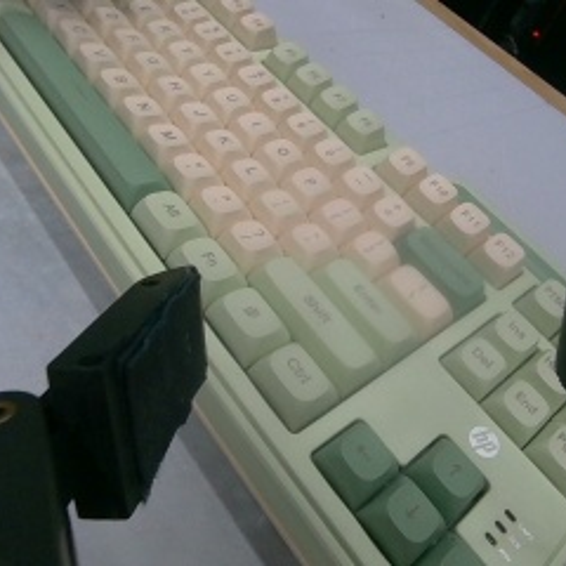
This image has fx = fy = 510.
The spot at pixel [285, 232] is 3 cm above the tabletop.
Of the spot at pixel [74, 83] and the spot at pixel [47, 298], the spot at pixel [74, 83] is higher.
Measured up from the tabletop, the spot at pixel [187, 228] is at 3 cm.
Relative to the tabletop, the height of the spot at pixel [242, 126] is 3 cm.
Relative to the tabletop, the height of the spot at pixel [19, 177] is 0 cm.
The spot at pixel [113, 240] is 2 cm above the tabletop.
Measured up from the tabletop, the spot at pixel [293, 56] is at 4 cm.
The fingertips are 7 cm off the tabletop.
